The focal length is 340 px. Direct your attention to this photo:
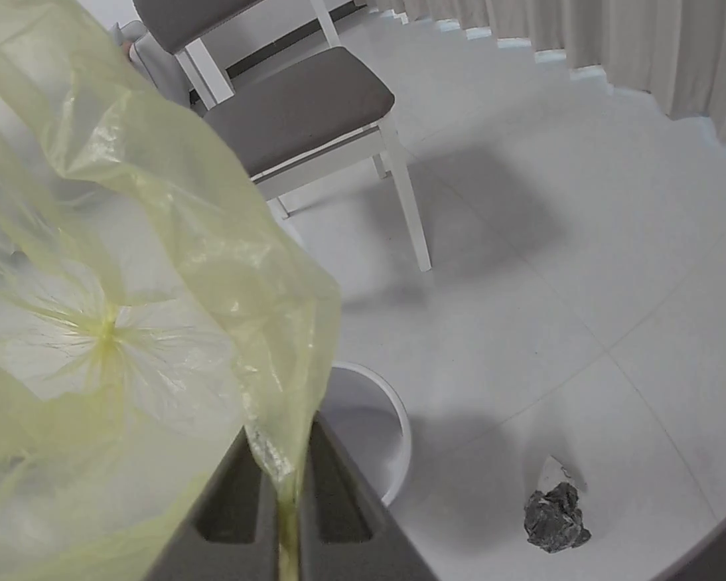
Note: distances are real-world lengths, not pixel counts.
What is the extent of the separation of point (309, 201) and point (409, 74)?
0.81 meters

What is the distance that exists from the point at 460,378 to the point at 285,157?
514mm

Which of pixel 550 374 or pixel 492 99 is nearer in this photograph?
pixel 550 374

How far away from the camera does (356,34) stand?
6.041 ft

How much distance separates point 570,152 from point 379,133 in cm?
67.3

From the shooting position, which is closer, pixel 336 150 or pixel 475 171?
pixel 336 150

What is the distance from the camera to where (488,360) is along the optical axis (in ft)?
2.21

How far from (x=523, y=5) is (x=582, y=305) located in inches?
47.19

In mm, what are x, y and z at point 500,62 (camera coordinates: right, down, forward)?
(602, -883, 1197)

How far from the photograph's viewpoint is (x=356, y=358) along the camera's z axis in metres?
0.76

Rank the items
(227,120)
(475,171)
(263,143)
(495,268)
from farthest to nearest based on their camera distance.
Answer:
1. (475,171)
2. (495,268)
3. (227,120)
4. (263,143)

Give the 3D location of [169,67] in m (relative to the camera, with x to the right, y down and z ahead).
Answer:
(-1.019, -1.210, 1.418)

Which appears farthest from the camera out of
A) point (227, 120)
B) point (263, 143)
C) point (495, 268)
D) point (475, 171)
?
point (475, 171)

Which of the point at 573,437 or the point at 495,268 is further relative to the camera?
the point at 495,268

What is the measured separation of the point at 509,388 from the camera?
637 millimetres

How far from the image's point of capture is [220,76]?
1.50 metres

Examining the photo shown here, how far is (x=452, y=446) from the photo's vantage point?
0.61 m

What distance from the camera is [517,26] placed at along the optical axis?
3.822ft

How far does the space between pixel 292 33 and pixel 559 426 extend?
8.895 ft

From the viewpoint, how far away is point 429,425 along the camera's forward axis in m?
0.64

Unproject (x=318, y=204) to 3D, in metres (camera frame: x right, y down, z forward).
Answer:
(-0.134, -0.269, 1.052)

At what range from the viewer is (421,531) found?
0.55m

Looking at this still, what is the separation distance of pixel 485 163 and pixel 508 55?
0.71 metres
